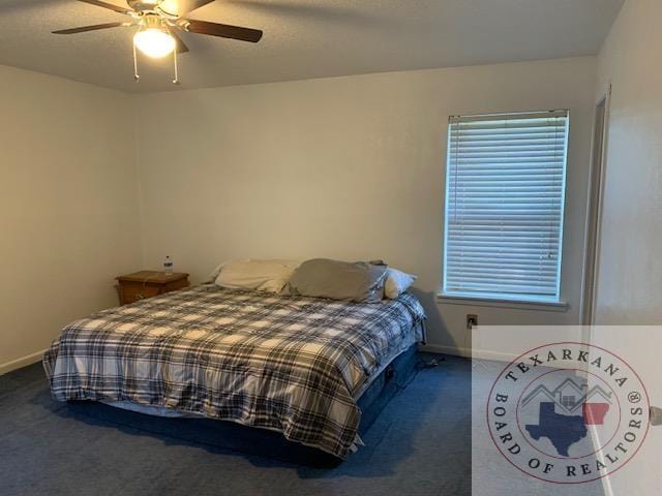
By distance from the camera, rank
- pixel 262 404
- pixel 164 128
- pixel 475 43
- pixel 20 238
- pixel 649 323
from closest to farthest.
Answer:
pixel 649 323, pixel 262 404, pixel 475 43, pixel 20 238, pixel 164 128

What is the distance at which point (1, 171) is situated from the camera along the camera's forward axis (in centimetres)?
357

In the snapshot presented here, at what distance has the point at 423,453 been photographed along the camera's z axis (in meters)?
2.52

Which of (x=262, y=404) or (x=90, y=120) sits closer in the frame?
(x=262, y=404)

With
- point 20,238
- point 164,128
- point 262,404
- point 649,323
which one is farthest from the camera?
point 164,128

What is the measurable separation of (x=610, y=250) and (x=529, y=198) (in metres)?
1.19

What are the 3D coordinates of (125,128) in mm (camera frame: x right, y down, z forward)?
(-1966, -1144, 4668)

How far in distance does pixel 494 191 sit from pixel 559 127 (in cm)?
62

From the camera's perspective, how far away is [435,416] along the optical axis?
2.92 metres

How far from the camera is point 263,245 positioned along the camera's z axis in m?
4.47

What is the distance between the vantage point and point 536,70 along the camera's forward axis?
11.5 ft

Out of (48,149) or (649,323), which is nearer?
(649,323)

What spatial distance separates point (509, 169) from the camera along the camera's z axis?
3645mm

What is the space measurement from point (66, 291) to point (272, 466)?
8.84ft

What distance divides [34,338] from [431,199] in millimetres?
3348

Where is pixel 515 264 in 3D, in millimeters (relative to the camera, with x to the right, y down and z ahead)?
(1407, 122, 3715)

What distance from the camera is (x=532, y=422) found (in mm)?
2881

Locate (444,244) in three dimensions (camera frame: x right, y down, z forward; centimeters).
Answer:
(90, -3, 389)

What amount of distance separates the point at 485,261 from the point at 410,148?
1.08 m

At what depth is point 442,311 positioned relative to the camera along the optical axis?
13.0 feet

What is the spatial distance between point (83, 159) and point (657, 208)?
13.8ft

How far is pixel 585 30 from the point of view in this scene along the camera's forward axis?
2822 millimetres

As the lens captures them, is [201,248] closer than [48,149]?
No
